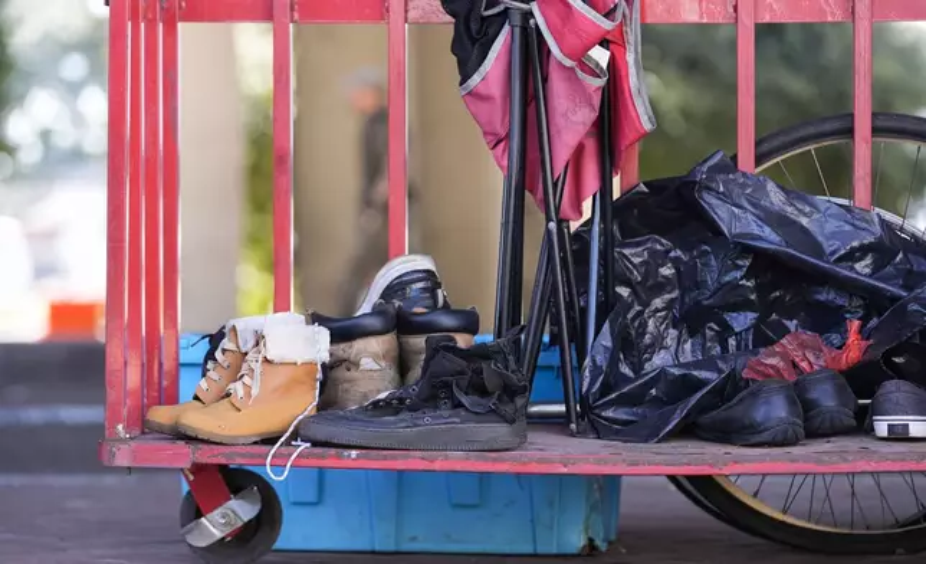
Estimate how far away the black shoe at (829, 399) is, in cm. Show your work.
Edge pixels: (824, 369), (824, 436)
Real span parallel to the image plane ≈ 13.3 cm
Span in the image = 436 − 369 = 67 px
Focal length ≈ 3080 px
Depth = focal length × real span / span in the image = 3080 × 13.3 / 67 = 611.4 cm
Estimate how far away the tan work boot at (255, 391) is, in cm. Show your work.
Edge pixels: (324, 327), (215, 442)
Real span parallel to the image plane ≈ 31.1 cm
Span in the image = √((324 − 215)² + (442 − 327)²) = 158 px
Depth = focal length × real span / span in the image = 3080 × 31.1 / 158 = 606.3 cm
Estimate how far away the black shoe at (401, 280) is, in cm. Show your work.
Edge pixels: (355, 311), (448, 305)
Real span parallel to the image plane ≈ 20.5 cm
Span in the image = √((448 − 355)² + (311 − 305)²) = 93 px
Depth = focal length × real span / span in the image = 3080 × 20.5 / 93 = 678.9 cm
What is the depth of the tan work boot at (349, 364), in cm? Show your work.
Edge pixels: (352, 316), (360, 405)
Real span parallel to the image plane ≈ 18.7 cm
Span in the image = √((360 − 352)² + (405 − 316)²) = 89 px
Depth = focal length × real span / span in the image = 3080 × 18.7 / 89 = 647.1 cm
